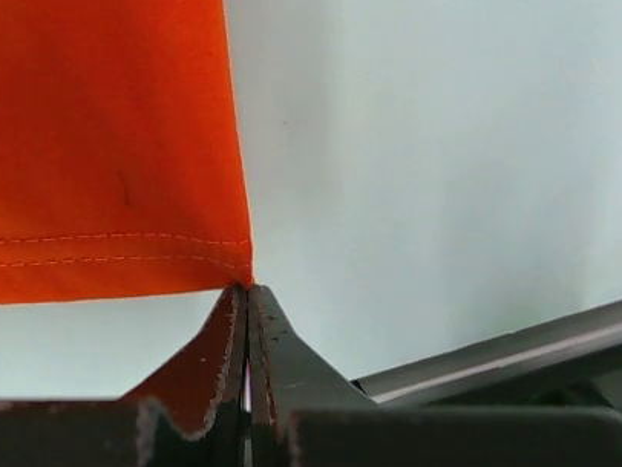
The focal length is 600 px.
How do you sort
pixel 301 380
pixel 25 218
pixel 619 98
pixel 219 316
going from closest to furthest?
pixel 301 380, pixel 219 316, pixel 25 218, pixel 619 98

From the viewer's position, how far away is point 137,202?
158 millimetres

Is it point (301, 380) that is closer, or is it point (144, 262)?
point (301, 380)

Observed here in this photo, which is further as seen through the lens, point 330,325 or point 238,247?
point 330,325

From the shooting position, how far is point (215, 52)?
5.56 inches

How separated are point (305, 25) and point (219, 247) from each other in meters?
0.065

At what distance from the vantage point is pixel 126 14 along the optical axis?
0.435ft

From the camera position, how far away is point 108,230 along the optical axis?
16.0 centimetres

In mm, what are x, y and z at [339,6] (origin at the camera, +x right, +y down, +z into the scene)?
(7, -59, 154)

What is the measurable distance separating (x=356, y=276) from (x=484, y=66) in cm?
7.5

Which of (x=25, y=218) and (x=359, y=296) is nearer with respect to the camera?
(x=25, y=218)

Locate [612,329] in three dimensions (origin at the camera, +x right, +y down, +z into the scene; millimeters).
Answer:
(118, 38, 243)

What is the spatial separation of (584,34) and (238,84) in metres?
0.104

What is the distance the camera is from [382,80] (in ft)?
0.550

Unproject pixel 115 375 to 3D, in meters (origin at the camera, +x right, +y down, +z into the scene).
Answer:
(-0.063, 0.046, 0.186)

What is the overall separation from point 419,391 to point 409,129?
0.101 m

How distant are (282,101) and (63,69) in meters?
0.057

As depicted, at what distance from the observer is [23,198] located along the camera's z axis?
0.150m

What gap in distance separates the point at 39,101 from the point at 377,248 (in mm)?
110

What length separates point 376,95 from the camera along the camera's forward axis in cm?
16.9

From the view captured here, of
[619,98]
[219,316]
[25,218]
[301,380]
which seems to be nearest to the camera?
[301,380]

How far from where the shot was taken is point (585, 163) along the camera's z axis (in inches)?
8.03

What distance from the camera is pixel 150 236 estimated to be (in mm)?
163
